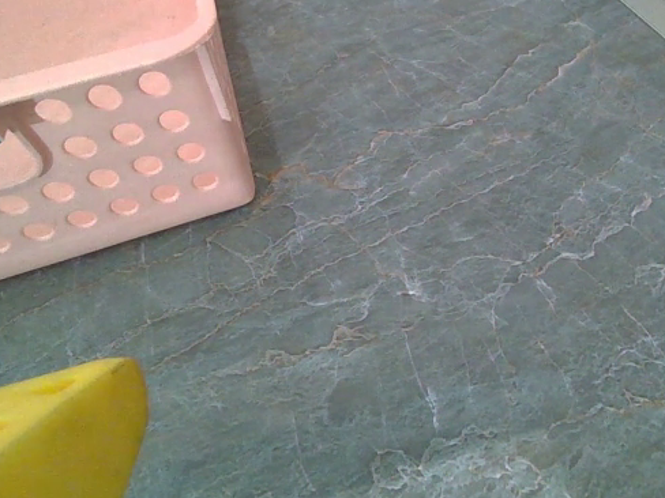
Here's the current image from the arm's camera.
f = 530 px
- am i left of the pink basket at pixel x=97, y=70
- No
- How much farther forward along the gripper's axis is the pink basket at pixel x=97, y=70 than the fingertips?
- Roughly 75mm
